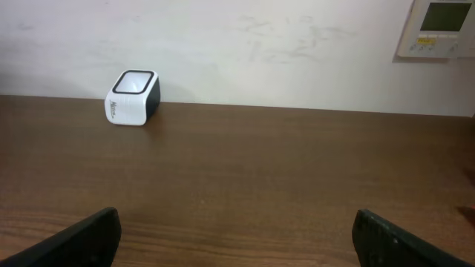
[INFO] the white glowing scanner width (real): 11.6cm
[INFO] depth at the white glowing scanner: 49.6cm
